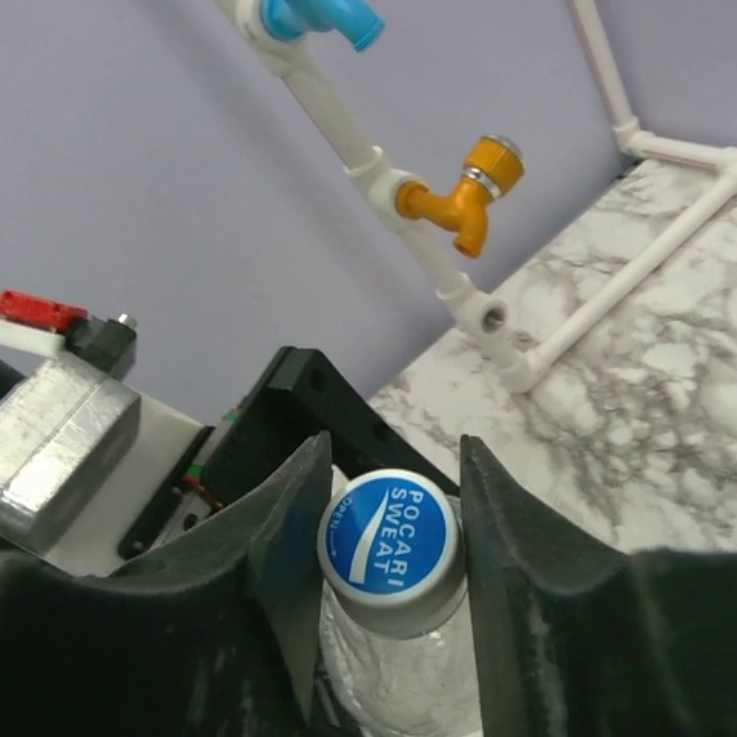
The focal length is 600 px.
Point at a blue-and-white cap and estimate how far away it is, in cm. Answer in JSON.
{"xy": [390, 551], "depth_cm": 11.3}
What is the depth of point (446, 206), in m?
0.413
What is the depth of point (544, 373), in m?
0.670
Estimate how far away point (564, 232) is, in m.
0.809
